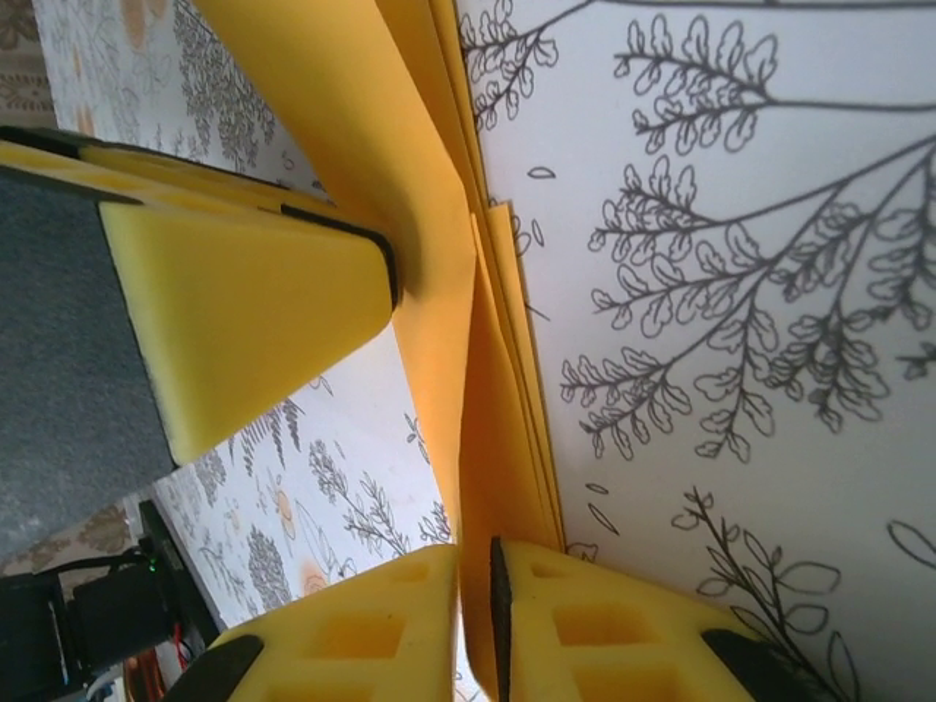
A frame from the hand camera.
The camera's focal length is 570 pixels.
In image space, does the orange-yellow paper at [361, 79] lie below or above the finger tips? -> The orange-yellow paper at [361, 79] appears above the finger tips in the camera image.
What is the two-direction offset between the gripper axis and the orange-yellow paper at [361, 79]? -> The gripper should go 1.9cm left and 7.3cm up.
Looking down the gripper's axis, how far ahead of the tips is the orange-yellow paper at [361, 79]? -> 3.6cm more.
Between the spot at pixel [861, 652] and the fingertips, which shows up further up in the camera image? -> The fingertips are further up in the camera image.
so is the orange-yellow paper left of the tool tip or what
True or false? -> true
